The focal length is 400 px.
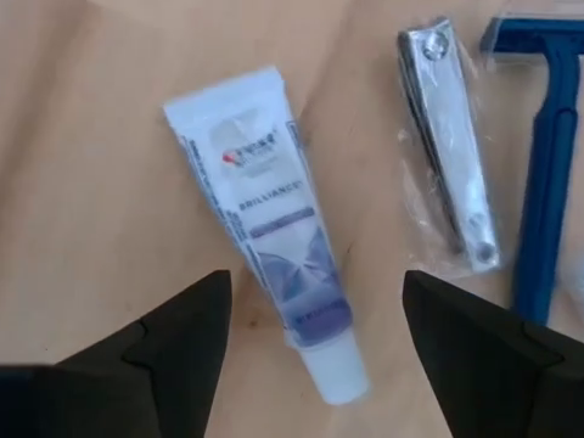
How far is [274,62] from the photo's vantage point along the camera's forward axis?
0.408ft

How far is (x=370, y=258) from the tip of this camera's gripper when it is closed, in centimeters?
3.0

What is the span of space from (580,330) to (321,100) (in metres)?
0.124

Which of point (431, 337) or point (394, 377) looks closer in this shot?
point (431, 337)

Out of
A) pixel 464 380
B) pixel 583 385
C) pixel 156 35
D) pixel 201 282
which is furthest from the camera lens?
pixel 156 35

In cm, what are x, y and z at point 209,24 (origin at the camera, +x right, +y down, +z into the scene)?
(-2.5, -6.0, 12.1)

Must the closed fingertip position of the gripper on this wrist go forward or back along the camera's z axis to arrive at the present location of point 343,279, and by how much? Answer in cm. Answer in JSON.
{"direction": "forward", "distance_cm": 2.2}

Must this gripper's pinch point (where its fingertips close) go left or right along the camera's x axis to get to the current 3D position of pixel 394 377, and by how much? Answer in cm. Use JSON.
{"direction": "right", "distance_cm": 2.8}

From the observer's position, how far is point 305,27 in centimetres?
12.5

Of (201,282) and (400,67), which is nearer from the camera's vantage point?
(201,282)

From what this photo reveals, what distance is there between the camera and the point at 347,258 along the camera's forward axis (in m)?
0.131

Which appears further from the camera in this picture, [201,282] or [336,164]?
[336,164]

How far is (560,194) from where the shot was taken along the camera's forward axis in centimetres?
12.4

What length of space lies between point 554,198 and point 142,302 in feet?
0.438

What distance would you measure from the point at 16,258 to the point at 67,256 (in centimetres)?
1.5

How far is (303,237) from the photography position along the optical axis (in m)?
0.112

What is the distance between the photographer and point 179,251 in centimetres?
12.4

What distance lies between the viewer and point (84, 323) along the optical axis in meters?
0.121

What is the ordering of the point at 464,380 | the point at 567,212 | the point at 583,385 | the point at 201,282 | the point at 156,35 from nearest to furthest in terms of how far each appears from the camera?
the point at 583,385 < the point at 464,380 < the point at 201,282 < the point at 156,35 < the point at 567,212

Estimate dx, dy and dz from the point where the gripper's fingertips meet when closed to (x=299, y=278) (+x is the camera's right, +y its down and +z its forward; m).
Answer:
(-0.006, -0.003, 0.003)

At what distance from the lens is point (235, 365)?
12.8 cm

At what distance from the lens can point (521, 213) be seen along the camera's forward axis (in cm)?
13.9

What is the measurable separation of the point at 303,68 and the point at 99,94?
6.3 centimetres

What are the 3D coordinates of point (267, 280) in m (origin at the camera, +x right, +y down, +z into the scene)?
(-0.007, 0.017, 0.112)

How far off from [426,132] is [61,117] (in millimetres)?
112

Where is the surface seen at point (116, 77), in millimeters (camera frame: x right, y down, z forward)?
(-53, -43, 118)

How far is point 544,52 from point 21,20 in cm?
16.0
